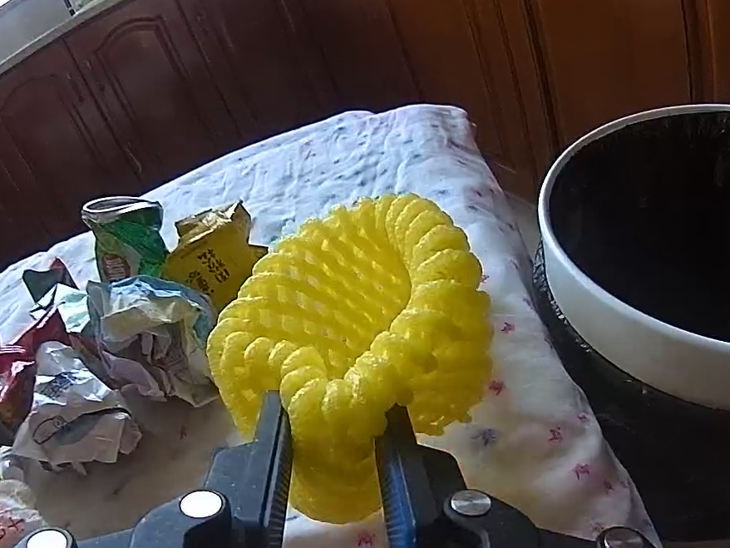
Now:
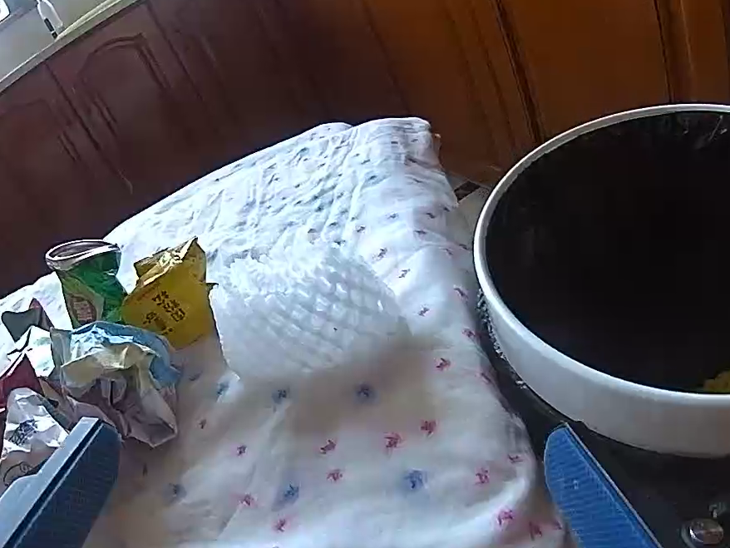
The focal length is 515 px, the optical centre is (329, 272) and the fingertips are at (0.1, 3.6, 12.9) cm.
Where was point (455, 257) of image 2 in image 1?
[506, 234]
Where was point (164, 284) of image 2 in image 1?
[210, 243]
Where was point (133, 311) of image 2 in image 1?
[176, 268]
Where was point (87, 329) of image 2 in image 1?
[129, 283]
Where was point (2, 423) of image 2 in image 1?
[32, 377]
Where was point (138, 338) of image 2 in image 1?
[184, 293]
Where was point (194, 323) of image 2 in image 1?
[237, 285]
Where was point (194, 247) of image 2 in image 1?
[240, 209]
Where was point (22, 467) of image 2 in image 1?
[55, 422]
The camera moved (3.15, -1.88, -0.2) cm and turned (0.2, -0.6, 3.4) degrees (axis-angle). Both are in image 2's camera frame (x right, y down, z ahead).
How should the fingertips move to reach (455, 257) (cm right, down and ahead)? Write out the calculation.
Same point in image 1: (506, 234)
Lens distortion: too large to triangulate
Depth by eye ≈ 28.1 cm
Right of the camera = (x − centre x) × depth / focal length = (455 − 329) × 28.1 / 515 = 6.9 cm
Down from the camera = (y − centre y) × depth / focal length = (257 − 272) × 28.1 / 515 = -0.8 cm
Offset = (right, down, depth) − fingertips = (6.9, -0.8, 28.1) − (0.1, 3.6, 12.9) = (6.8, -4.4, 15.2) cm
Between the fingers? no
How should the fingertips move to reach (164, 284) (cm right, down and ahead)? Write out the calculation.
Same point in image 1: (210, 243)
Lens distortion: too large to triangulate
Depth by eye ≈ 29.1 cm
Right of the camera ≈ -9.7 cm
Down from the camera ≈ 0.7 cm
Offset = (right, down, depth) − fingertips = (-9.7, 0.7, 29.1) − (0.1, 3.6, 12.9) = (-9.8, -2.9, 16.2) cm
Between the fingers? no
